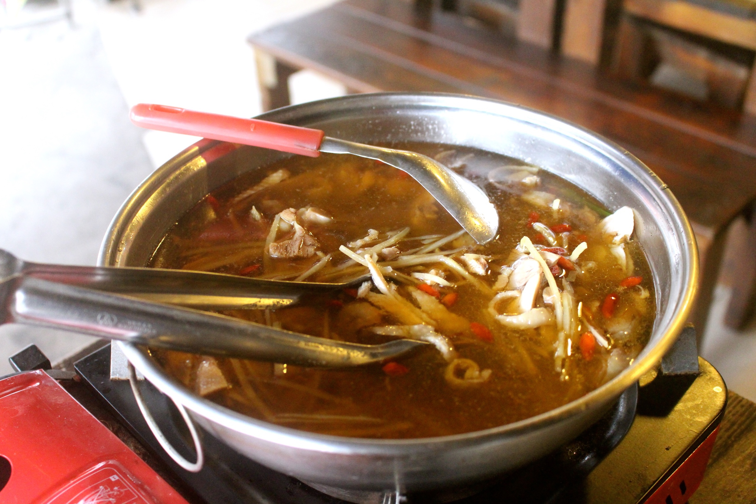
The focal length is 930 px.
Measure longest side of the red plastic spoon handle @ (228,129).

10.5 cm.

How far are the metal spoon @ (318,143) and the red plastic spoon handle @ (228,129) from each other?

5.0 cm.

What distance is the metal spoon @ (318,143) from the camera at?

51.7 cm.

